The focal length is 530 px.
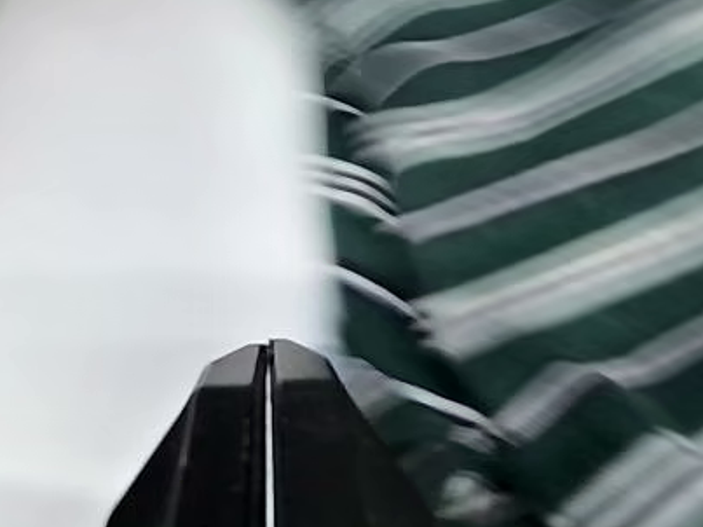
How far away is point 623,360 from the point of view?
5.67 inches

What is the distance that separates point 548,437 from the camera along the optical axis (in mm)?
140

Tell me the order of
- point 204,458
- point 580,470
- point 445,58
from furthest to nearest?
point 445,58 → point 580,470 → point 204,458

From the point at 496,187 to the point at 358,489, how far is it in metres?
0.122

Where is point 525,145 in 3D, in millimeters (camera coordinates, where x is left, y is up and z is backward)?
(-52, 35, -169)

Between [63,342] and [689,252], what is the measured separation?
0.194 m

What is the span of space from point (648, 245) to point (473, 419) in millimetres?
66

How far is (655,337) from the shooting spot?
5.71 inches

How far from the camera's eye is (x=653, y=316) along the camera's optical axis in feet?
0.480

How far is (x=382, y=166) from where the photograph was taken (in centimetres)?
17.5

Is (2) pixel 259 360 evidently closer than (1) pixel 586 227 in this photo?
Yes

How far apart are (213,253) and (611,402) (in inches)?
4.92

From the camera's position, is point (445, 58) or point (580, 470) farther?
point (445, 58)

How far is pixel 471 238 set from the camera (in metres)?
0.159

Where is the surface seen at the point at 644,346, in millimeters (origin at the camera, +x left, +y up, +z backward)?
(-75, -22, -145)

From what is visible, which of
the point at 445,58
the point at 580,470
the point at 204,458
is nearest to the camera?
the point at 204,458

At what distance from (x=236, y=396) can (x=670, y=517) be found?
4.55 inches

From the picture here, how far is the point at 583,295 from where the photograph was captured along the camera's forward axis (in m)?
0.148

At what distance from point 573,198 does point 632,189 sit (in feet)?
0.051

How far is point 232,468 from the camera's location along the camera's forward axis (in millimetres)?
61

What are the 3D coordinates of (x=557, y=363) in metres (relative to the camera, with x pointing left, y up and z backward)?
(-0.053, -0.026, -0.144)

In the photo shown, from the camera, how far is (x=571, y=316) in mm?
147
